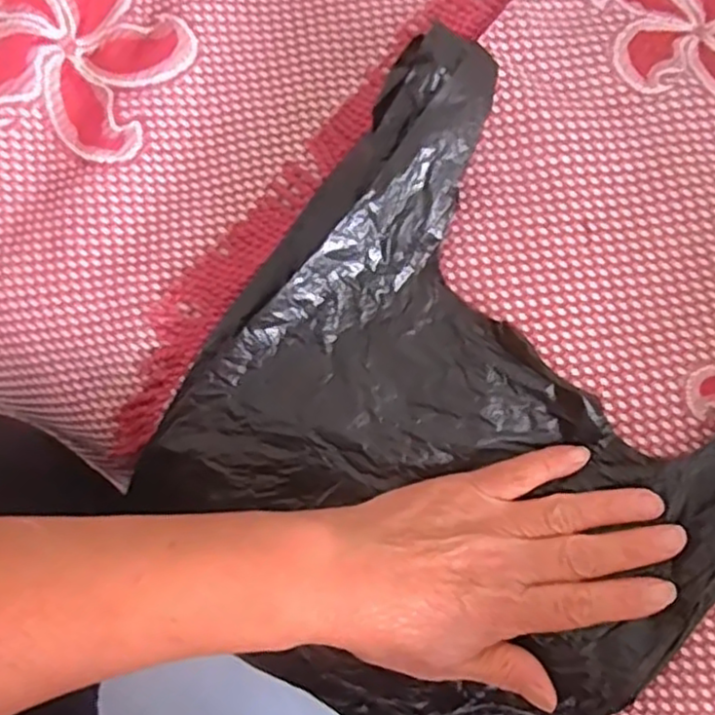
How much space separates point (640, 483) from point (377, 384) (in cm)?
13.7

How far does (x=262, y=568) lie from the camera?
28.8cm

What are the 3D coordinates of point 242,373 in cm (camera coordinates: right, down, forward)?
(-5.6, 0.9, 35.8)

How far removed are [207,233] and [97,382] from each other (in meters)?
0.10

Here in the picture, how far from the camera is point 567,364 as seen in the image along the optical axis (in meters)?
0.33

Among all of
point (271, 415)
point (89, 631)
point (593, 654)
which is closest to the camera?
point (89, 631)

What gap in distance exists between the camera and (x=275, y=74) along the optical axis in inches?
16.01

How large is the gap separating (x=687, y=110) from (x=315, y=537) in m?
0.29

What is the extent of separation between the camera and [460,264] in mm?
356

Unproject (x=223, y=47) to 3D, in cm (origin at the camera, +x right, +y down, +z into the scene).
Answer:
(-7.2, -17.1, 41.7)

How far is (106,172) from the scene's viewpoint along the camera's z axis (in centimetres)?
40.6

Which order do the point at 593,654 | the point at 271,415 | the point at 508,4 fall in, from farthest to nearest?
the point at 508,4, the point at 271,415, the point at 593,654

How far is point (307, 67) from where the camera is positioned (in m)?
0.40

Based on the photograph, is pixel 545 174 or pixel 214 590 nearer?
pixel 214 590

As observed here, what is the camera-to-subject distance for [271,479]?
0.35 m

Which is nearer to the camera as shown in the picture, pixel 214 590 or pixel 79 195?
pixel 214 590

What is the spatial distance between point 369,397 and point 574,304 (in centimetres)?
11.2

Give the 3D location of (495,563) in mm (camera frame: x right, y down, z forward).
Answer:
(63, 94, 307)

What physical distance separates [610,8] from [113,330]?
32.2 cm

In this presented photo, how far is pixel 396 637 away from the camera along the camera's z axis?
0.29 m

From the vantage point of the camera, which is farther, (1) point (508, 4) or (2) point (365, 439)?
(1) point (508, 4)

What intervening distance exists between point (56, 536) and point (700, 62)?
0.39 m

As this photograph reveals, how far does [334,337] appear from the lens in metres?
0.35
